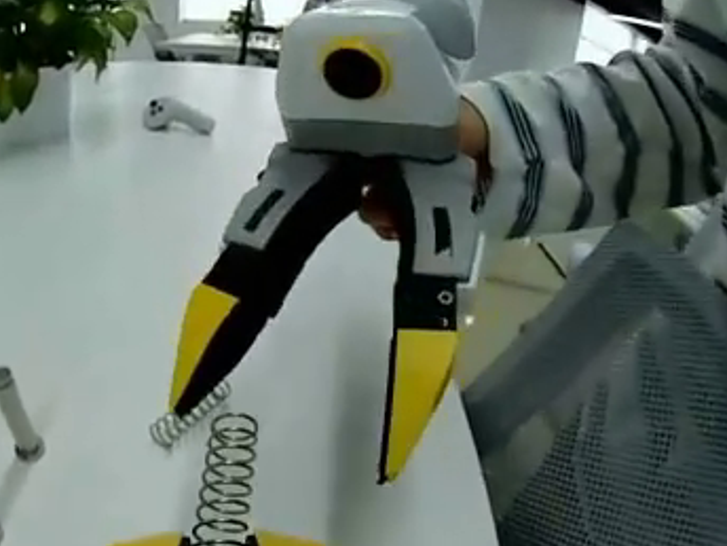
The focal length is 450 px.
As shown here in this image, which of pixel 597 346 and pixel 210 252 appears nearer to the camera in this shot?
pixel 597 346

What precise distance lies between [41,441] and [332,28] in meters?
0.241

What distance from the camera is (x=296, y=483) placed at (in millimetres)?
208

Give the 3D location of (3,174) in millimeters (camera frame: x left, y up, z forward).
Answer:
(458, 151, 441)

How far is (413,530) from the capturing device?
0.665 ft

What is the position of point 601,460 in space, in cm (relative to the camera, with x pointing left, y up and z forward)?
(-15.0, -10.0, 22.4)

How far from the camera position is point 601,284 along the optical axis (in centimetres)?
25.4

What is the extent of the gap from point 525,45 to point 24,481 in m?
4.968

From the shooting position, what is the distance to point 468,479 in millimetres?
240

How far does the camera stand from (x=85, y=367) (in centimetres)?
22.9

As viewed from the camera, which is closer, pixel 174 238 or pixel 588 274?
pixel 588 274

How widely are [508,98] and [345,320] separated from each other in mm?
197

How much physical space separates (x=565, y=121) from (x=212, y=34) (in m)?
4.297

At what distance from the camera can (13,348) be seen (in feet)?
0.727

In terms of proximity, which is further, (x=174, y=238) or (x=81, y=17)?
(x=81, y=17)

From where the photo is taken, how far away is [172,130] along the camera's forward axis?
2.235 ft

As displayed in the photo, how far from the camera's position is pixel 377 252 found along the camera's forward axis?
443 mm

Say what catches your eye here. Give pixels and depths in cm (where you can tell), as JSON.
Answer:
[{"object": "mesh chair", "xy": [664, 504]}, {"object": "potted plant", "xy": [20, 15], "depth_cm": 40.5}]
